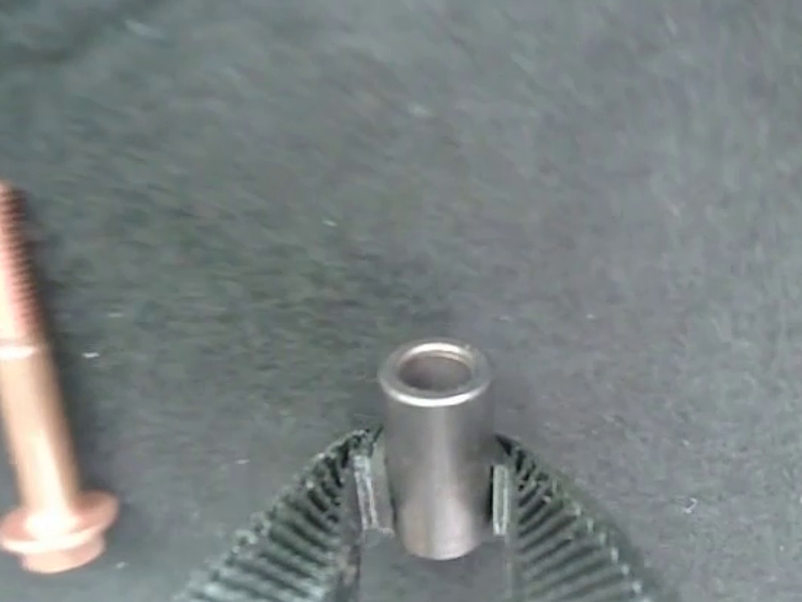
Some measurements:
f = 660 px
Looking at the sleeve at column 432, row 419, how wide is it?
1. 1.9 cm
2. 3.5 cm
1
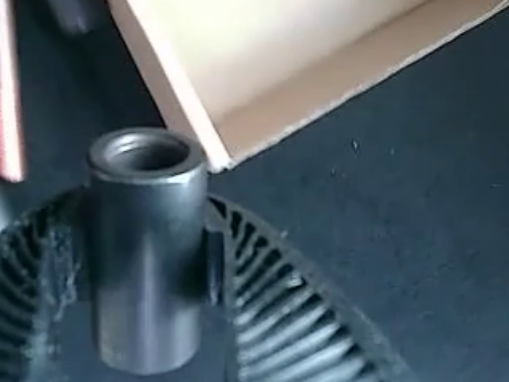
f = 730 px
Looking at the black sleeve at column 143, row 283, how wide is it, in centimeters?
1.9 cm
